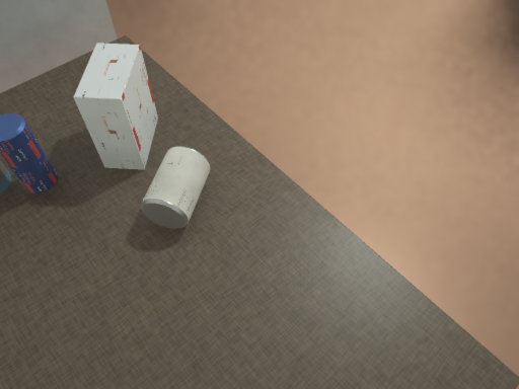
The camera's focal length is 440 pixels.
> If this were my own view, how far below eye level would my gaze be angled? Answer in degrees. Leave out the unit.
55
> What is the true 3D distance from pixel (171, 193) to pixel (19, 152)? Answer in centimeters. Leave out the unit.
22.7
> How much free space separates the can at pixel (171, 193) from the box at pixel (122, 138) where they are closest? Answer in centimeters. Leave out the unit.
4.3
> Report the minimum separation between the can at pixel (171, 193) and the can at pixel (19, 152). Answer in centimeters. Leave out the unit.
17.0
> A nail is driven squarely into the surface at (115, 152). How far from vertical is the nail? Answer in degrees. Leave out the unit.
90
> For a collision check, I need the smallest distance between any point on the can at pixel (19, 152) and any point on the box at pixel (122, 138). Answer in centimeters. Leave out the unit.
7.6
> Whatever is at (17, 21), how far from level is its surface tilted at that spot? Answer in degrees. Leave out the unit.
90
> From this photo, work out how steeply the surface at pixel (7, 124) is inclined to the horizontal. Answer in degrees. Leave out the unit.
0
